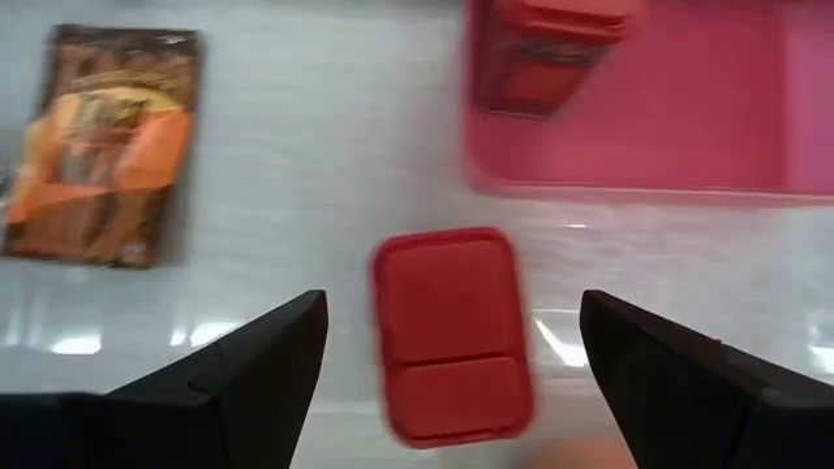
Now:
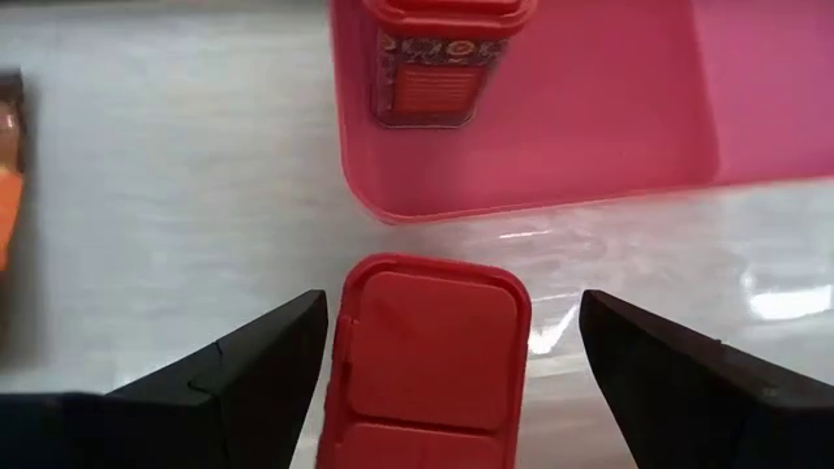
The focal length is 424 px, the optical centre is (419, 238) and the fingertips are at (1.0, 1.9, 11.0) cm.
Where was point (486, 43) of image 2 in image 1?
[591, 48]
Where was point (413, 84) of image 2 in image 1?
[523, 76]
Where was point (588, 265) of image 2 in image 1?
[645, 256]
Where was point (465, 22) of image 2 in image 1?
[579, 29]
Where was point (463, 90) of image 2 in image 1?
[561, 86]
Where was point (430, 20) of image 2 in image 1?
[552, 24]
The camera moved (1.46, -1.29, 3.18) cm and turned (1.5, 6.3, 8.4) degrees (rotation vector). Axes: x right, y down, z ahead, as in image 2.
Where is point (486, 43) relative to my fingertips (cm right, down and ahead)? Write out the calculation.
Match in image 1: (591, 48)
Lens distortion: small, but the shift is too small to rely on once the turn is undone
Depth ≈ 11.9 cm
Right of the camera = (x − centre x) × depth / focal length = (486 − 419) × 11.9 / 424 = 1.9 cm
Down from the camera = (y − centre y) × depth / focal length = (43 − 238) × 11.9 / 424 = -5.5 cm
Offset = (right, down, depth) − fingertips = (1.9, -5.5, 11.9) − (1.0, 1.9, 11.0) = (0.9, -7.4, 0.9) cm
Would the fingertips close on that exact spot? no
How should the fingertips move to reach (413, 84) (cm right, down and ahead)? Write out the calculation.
Match in image 1: (523, 76)
Lens distortion: small
Without the rotation = (523, 76) rotated by (-1.5, -6.3, -8.4) degrees = (451, 82)
Disparity in x = 451 − 413 = 38 px
Pixels from centre = 451 − 419 = 32 px
Depth = (focal length × move right − pixels from centre × move ahead) / disparity = (424 × 1.46 − 32 × 3.18) / 38 = (619.04 − 101.76) / 38 = 517.28 / 38 = 13.6 cm
Right of the camera = (x − centre x) × depth / focal length = (413 − 419) × 13.6 / 424 = -0.2 cm
Down from the camera = (y − centre y) × depth / focal length = (84 − 238) × 13.6 / 424 = -4.9 cm
Offset = (right, down, depth) − fingertips = (-0.2, -4.9, 13.6) − (1.0, 1.9, 11.0) = (-1.2, -6.8, 2.6) cm
Would the fingertips close on that exact spot? no
